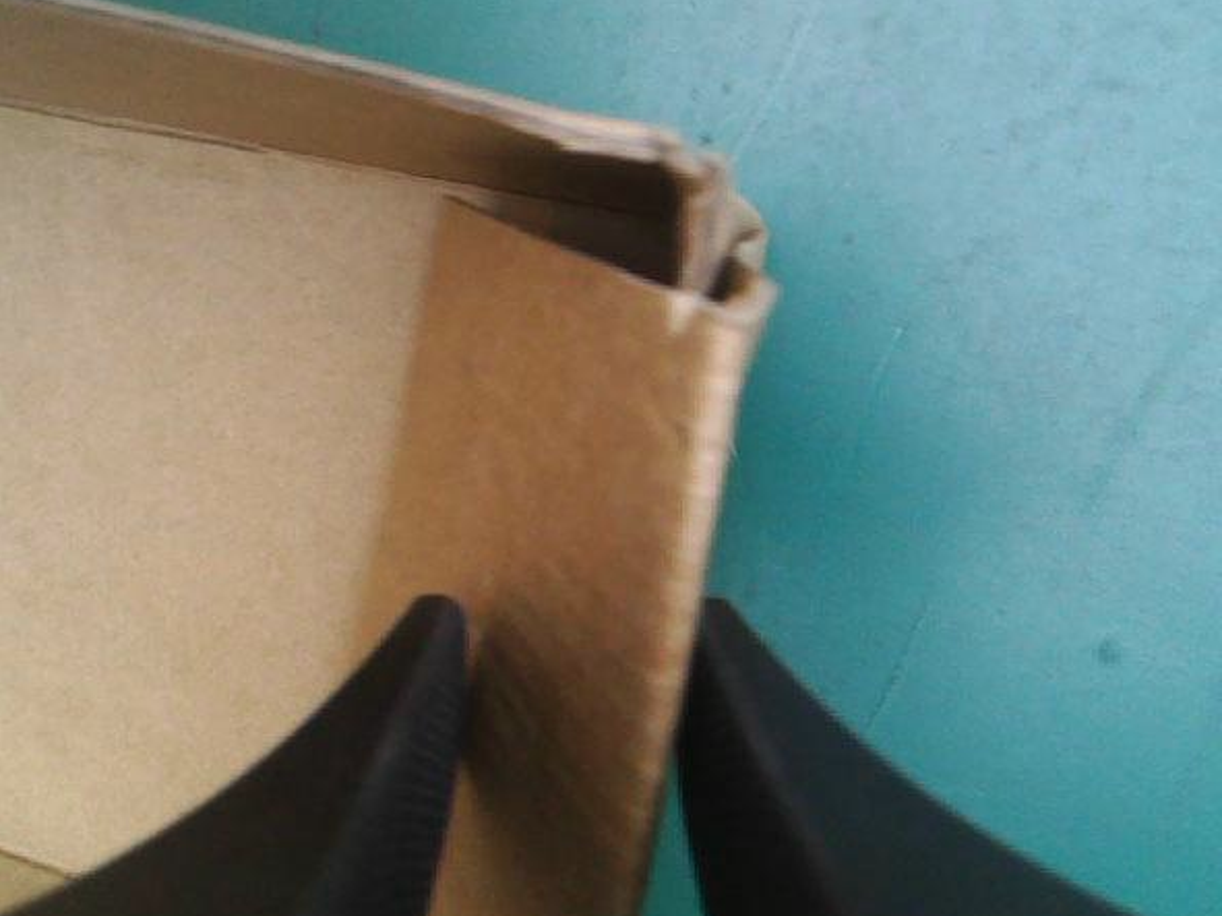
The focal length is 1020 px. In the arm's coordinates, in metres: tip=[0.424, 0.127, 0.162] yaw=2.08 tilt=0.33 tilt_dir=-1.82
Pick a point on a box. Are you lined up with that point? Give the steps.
Box: pixel (292, 338)
Spot straight below the gripper: (661, 518)
Offset right in the image ≈ -0.073 m
Offset up in the image ≈ 0.032 m
Image right, in the arm's axes = (cos(yaw), sin(yaw)) = (cos(2.08), sin(2.08)) = (-0.487, 0.873)
Image up, in the arm's axes = (-sin(yaw), cos(yaw)) = (-0.873, -0.487)
Move = offset right * image right + offset up * image up = -0.073 * (-0.487, 0.873) + 0.032 * (-0.873, -0.487) = (0.008, -0.079) m
Target = tip + move = (0.424, 0.127) + (0.008, -0.079) = (0.432, 0.048) m
Distance to move = sqrt(0.008^2 + (-0.079)^2) = 0.079 m
Lined up (within 0.02 m)? 0.079 >= 0.02, so no
